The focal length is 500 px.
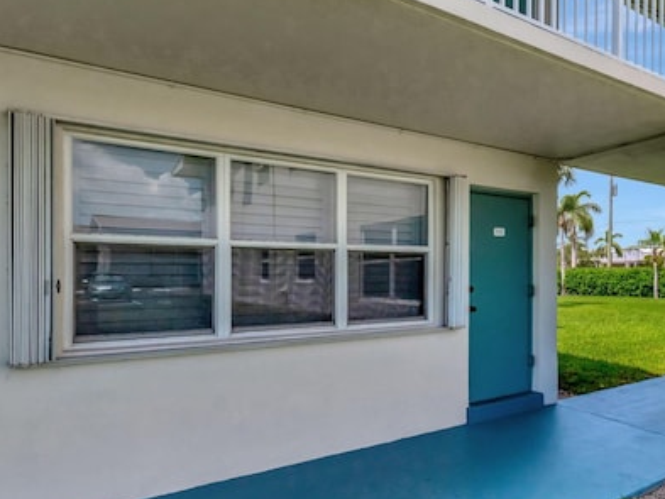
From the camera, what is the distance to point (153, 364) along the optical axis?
332 centimetres

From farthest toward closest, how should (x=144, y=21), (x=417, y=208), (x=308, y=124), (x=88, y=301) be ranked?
(x=417, y=208)
(x=308, y=124)
(x=88, y=301)
(x=144, y=21)

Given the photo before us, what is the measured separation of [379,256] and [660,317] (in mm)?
13388

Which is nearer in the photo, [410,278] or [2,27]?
[2,27]

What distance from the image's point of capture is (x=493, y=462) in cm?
371

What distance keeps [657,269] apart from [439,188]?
2286 cm

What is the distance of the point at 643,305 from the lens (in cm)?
1839

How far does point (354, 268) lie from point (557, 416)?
2654 millimetres

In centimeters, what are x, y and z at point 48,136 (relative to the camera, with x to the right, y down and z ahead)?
(-161, -63, 305)

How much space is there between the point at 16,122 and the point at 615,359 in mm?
8472

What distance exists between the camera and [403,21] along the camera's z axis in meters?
2.57

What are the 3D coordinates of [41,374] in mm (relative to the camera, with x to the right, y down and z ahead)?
(-1683, 739, 3018)

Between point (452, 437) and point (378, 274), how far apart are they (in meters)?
1.61

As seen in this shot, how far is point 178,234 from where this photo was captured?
140 inches

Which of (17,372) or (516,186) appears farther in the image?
(516,186)

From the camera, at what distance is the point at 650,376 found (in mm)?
6595

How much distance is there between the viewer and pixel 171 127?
3.46 metres

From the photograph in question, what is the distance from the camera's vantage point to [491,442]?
415 centimetres

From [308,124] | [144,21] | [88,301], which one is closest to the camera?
[144,21]

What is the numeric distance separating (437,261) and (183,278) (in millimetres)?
2292

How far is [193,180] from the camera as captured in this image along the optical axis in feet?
12.0

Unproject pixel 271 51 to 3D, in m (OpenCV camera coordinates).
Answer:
(-0.33, -1.10, 2.94)
